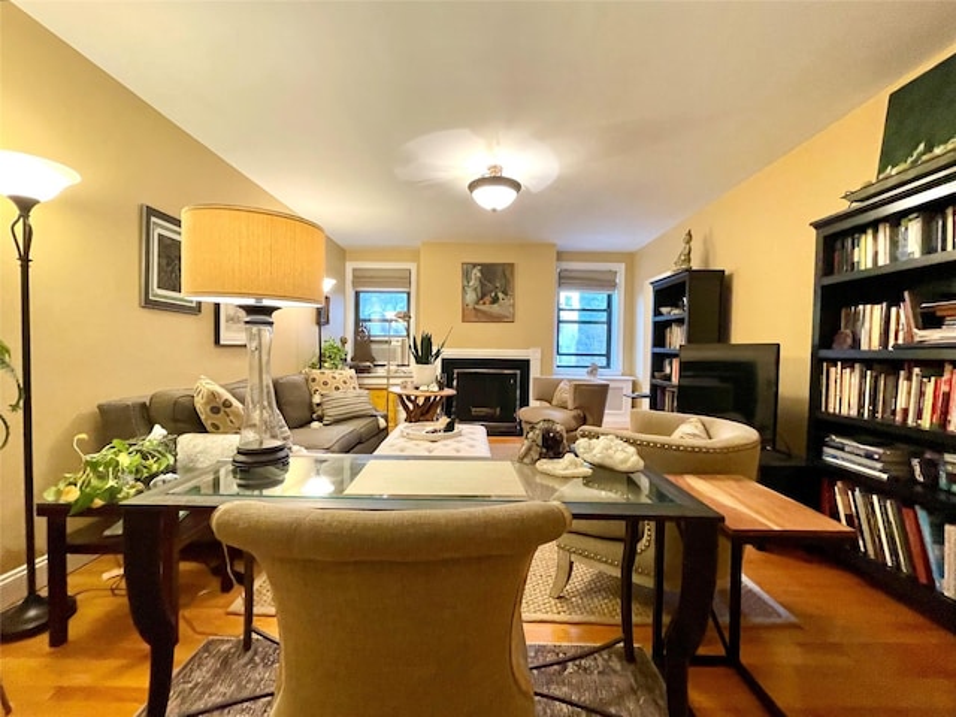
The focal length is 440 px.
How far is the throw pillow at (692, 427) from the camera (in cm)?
193.3
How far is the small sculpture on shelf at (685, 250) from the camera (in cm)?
392.6
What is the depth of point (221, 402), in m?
2.268
